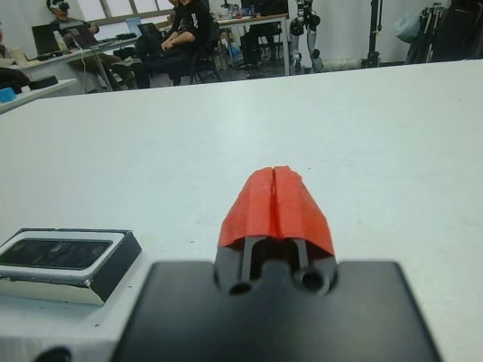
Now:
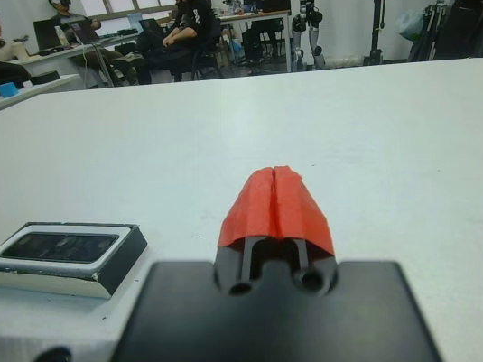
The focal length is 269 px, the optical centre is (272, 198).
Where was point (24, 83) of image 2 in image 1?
[22, 88]
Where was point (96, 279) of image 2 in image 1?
[88, 286]
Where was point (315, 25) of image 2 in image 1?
[313, 29]
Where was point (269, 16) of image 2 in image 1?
[267, 20]
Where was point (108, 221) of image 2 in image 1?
[102, 227]
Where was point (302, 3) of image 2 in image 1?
[300, 6]
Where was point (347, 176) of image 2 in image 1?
[342, 179]
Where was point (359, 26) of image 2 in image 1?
[357, 29]
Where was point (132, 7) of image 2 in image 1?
[130, 12]
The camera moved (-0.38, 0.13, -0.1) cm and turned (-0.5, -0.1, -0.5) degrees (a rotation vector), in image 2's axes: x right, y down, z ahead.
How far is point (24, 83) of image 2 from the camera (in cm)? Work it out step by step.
Same point in image 1: (22, 88)
Lens distortion: too large to triangulate
Depth ≈ 99.7 cm
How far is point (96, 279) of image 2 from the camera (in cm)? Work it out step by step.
Same point in image 1: (88, 286)
Lens distortion: small
With the camera's turn undone = (88, 286) rotated by (0.5, 0.1, 0.5) degrees = (88, 282)
Shift in x = 88 - 96 = -8 px, too small to triangulate
Depth ≈ 16.3 cm
